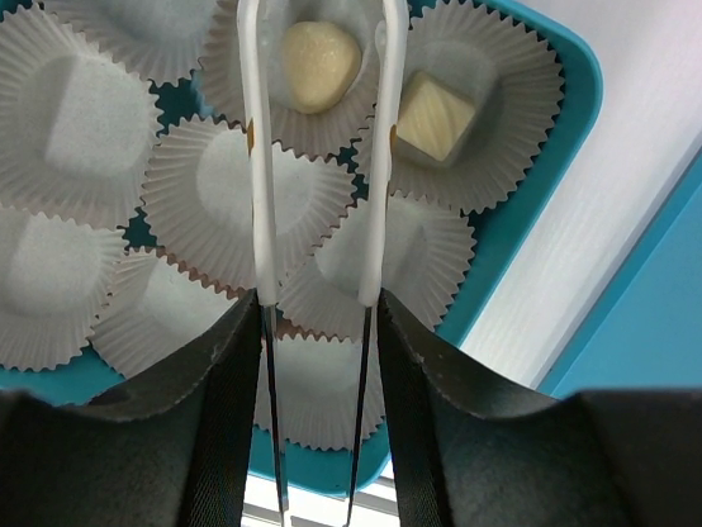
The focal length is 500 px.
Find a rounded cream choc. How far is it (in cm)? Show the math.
Pixel: (319, 53)
Edges: (321, 22), (321, 110)
Apparent span = 110 - 22 = 88 px
Real span ≈ 3.0 cm
Distance = focal length × real span / apparent span = 500 × 3.0 / 88 = 17.0 cm
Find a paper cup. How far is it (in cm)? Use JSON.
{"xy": [15, 280], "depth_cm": 20.9}
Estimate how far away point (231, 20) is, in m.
0.159
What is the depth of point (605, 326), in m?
0.228
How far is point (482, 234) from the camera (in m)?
0.188
